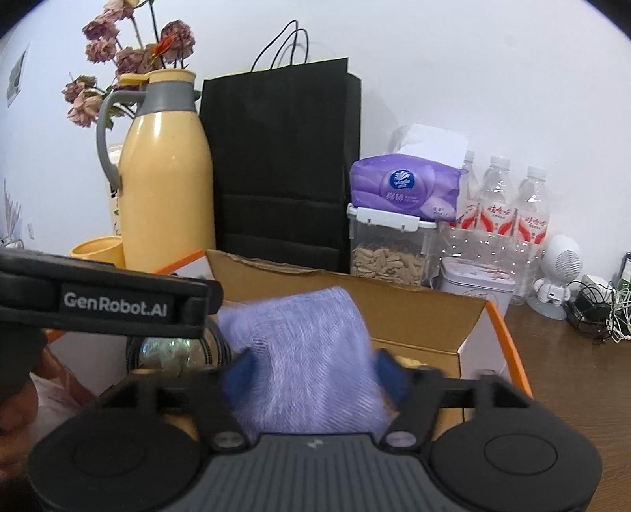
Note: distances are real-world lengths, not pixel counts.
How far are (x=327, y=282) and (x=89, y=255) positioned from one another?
0.318 meters

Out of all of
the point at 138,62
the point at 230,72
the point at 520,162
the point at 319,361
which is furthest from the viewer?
the point at 230,72

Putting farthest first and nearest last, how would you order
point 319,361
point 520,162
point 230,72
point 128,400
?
point 230,72 > point 520,162 > point 319,361 > point 128,400

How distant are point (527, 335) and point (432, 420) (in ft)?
1.202

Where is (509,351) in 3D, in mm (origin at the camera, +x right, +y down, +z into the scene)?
(139, 49, 174)

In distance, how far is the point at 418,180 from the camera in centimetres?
30.2

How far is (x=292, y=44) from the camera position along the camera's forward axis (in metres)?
0.394

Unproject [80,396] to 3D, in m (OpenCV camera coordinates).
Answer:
(-0.137, 0.066, 0.120)

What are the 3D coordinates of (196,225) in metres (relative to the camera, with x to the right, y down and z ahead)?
(-0.153, -0.074, 0.347)

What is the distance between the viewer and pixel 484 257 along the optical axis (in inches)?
15.54

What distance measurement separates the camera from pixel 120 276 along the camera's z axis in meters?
0.080

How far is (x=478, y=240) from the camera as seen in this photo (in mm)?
391

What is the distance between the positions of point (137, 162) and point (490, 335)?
413 millimetres

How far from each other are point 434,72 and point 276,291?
1.371ft

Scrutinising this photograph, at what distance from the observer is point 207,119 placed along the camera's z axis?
39.5 cm

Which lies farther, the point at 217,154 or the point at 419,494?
the point at 217,154

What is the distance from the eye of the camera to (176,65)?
322 mm

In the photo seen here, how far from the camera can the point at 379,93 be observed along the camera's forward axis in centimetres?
39.4

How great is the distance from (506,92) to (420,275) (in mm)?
347

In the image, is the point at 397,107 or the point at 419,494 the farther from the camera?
the point at 397,107

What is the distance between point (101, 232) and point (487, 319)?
977 mm

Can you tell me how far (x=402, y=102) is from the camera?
0.388m
